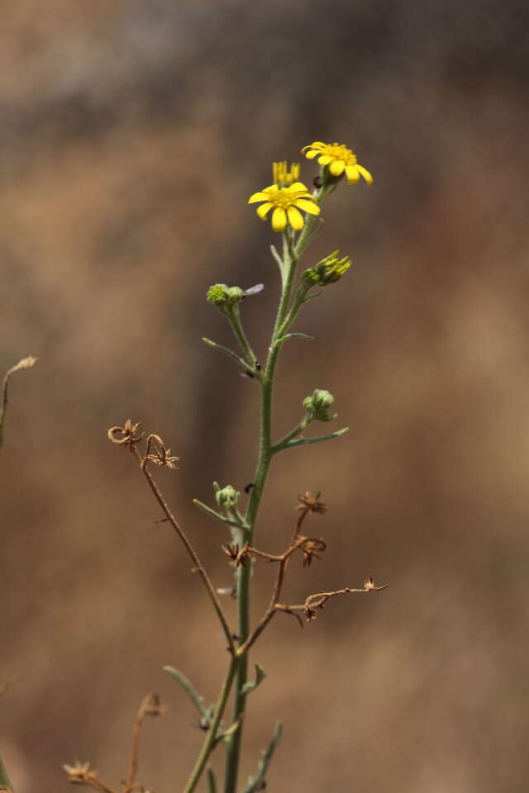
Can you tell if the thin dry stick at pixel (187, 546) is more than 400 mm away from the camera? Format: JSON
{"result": false}
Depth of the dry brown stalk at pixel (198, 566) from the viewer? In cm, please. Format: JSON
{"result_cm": 23.6}
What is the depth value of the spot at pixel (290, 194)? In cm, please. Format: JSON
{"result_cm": 26.5}
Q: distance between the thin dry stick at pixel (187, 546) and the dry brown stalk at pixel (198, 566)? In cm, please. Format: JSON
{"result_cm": 0.5}
